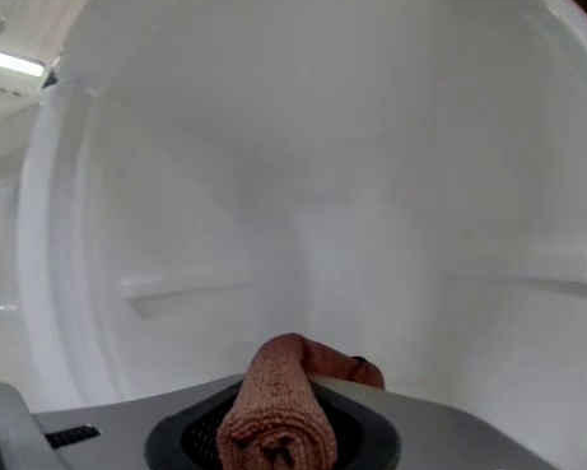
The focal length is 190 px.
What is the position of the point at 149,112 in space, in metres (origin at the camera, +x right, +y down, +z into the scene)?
(-0.111, -0.104, 0.121)

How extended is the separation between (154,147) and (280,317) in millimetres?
207

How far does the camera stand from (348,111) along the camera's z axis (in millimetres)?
170

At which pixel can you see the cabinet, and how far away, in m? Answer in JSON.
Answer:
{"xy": [312, 198], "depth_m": 0.209}

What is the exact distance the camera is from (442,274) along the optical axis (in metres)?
0.158

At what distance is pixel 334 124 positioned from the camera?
0.186 meters

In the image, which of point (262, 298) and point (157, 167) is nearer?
point (157, 167)

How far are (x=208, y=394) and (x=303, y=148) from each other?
23.1cm

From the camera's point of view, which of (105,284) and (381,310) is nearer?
(105,284)

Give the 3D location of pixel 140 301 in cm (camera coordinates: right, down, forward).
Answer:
(-10.6, 4.2, 10.4)

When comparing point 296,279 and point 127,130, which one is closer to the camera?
point 127,130

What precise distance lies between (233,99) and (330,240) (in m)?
0.158

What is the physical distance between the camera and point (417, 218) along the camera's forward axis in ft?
0.563

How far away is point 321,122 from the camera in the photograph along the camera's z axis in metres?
0.185

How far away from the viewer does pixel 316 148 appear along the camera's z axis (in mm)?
211

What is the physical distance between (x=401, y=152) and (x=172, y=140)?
213 millimetres

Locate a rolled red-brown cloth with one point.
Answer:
[275, 434]

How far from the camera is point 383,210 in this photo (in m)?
0.184

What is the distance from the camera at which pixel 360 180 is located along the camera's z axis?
193 mm
